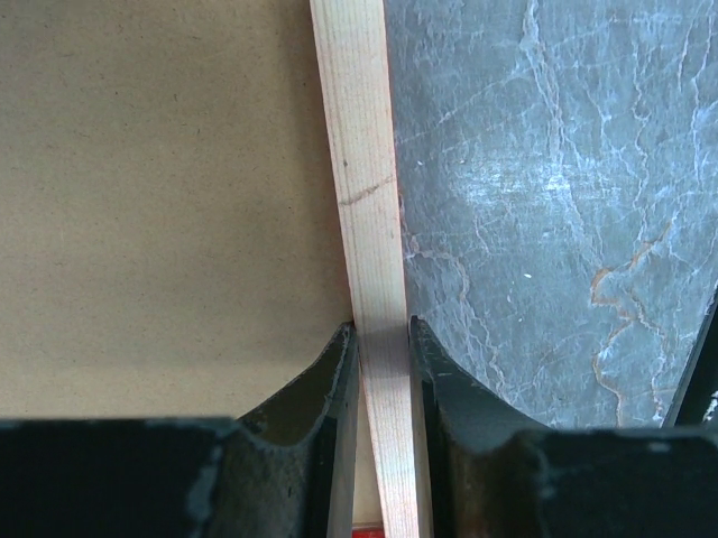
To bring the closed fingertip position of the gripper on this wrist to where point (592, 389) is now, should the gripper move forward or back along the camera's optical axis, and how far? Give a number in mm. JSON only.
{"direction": "forward", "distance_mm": 22}

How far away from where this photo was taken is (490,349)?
164 millimetres

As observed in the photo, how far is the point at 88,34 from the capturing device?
0.118m

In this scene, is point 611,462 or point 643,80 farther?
point 643,80

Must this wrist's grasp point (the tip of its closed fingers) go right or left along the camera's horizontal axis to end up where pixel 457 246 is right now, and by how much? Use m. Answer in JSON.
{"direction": "right", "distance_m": 0.022}

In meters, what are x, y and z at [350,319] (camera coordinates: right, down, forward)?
(-0.002, 0.016, 0.151)

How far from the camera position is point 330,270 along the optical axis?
0.143 metres

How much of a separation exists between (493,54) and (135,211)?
105mm

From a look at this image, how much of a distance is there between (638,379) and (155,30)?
184 mm

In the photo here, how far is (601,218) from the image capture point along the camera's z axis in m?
0.140

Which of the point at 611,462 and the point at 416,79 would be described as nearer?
the point at 611,462

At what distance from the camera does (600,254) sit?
0.478ft

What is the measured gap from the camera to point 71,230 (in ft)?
0.465

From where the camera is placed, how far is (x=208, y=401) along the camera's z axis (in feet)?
0.555

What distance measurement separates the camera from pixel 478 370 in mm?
169

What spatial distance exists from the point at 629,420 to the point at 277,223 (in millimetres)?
150

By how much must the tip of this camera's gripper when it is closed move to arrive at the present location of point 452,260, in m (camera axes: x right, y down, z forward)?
(0.021, -0.022, 0.000)

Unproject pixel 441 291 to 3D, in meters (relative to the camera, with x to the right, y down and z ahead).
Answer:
(0.027, 0.007, 0.155)

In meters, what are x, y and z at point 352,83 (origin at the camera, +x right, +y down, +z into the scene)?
(-0.001, -0.042, 0.111)

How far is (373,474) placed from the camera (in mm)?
185

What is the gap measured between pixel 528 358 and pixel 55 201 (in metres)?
0.153

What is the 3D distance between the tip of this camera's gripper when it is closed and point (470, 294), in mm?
30

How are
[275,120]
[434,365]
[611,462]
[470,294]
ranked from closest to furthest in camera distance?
[611,462] < [434,365] < [275,120] < [470,294]

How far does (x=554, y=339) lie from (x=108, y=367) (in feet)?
0.488

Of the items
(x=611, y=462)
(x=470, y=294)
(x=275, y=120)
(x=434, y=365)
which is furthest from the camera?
(x=470, y=294)

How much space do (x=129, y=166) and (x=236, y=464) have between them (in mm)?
117
